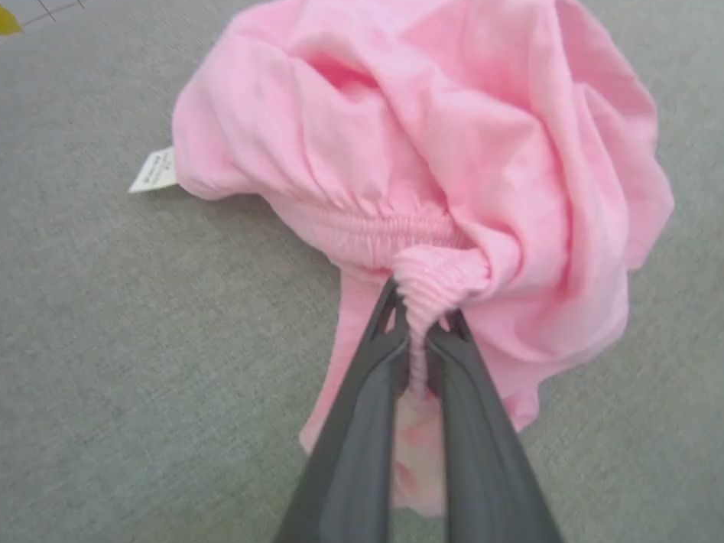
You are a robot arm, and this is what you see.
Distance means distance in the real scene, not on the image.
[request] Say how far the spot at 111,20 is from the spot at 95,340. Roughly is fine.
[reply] about 22cm
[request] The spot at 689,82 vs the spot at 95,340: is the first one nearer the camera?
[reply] no
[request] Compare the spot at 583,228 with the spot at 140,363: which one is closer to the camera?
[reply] the spot at 583,228
